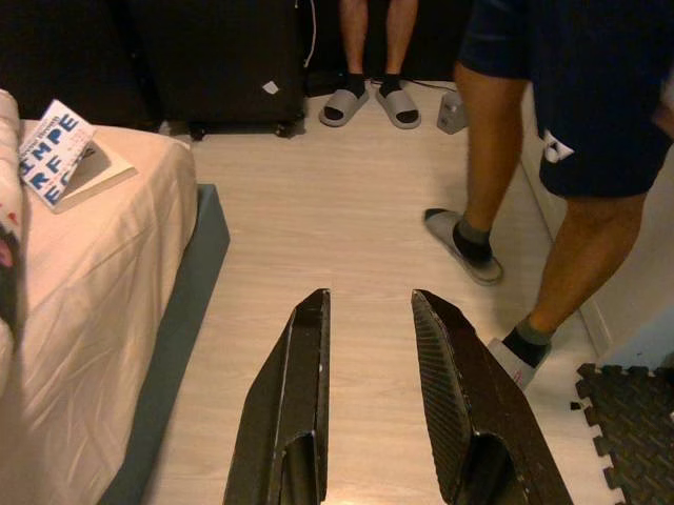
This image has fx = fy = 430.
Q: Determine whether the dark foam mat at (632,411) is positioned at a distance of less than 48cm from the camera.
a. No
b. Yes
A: a
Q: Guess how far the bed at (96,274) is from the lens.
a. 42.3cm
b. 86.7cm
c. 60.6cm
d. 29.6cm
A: c
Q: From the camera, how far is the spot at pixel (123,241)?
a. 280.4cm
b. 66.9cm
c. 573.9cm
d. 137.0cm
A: b
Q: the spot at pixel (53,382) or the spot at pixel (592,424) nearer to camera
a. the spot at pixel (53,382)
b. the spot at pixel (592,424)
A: a
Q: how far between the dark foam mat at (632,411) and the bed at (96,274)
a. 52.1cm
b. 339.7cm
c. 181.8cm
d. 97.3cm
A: d
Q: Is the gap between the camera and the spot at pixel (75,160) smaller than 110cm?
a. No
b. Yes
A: b
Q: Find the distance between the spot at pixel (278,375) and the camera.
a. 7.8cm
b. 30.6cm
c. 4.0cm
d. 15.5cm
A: a
